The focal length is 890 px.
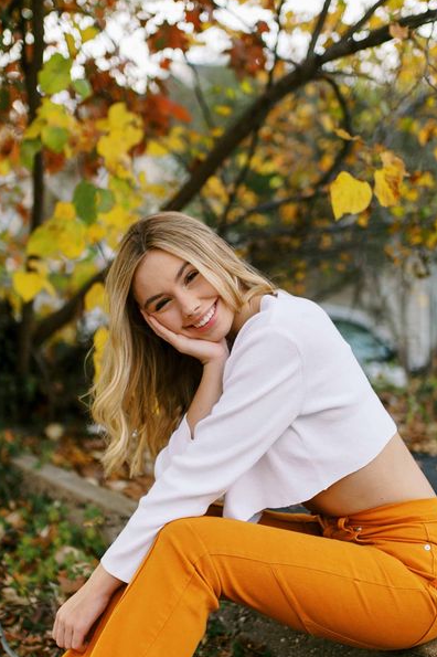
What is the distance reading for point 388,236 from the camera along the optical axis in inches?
284

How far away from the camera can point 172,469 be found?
239 cm

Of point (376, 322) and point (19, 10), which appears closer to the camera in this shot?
point (19, 10)

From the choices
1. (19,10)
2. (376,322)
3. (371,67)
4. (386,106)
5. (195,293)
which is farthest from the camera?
(376,322)

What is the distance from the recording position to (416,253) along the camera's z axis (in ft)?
22.7

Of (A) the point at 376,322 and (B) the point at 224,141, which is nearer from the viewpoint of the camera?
(B) the point at 224,141

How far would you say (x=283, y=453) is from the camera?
2.48 metres

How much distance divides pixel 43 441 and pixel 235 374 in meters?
3.32

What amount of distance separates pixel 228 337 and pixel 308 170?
5.04 meters

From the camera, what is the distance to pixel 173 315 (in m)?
2.69

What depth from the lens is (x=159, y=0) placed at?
4.95 m

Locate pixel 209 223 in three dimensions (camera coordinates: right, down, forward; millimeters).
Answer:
(-67, -735, 6264)

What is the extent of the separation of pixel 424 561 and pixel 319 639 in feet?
1.95

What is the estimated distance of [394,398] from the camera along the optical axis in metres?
6.99

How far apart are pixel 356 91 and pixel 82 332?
3.20 meters

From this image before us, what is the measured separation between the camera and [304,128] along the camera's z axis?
7.78 m

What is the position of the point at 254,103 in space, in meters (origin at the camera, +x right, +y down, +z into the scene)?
(0.18, -1.16, 4.61)

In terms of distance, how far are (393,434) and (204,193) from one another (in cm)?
480

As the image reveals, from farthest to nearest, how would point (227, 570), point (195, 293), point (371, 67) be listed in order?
point (371, 67)
point (195, 293)
point (227, 570)

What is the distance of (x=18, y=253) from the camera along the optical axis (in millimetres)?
6864

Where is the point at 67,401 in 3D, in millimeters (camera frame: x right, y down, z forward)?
(-1008, 487, 5911)

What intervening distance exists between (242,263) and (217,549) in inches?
36.6

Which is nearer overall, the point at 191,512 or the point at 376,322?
the point at 191,512
